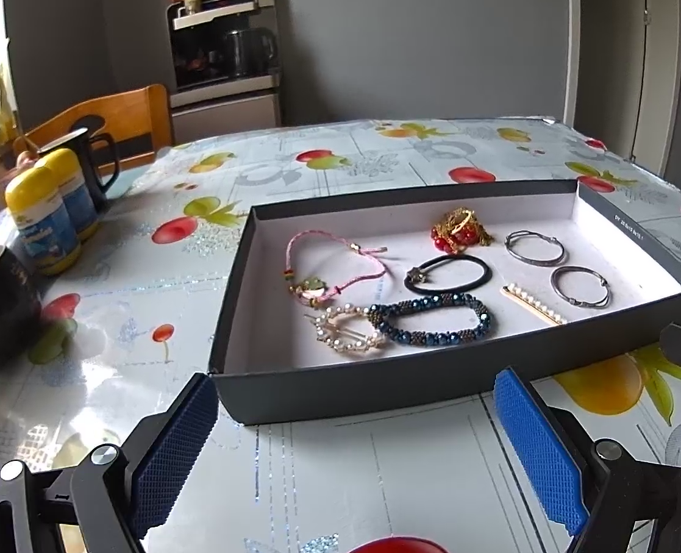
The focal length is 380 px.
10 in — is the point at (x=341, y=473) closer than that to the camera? Yep.
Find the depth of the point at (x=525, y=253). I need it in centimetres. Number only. 26.7
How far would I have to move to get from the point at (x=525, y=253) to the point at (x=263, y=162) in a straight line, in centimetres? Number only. 37.1
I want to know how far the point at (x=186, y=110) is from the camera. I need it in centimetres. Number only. 100.0
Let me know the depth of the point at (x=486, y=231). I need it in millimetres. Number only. 296
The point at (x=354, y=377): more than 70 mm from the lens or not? Yep.
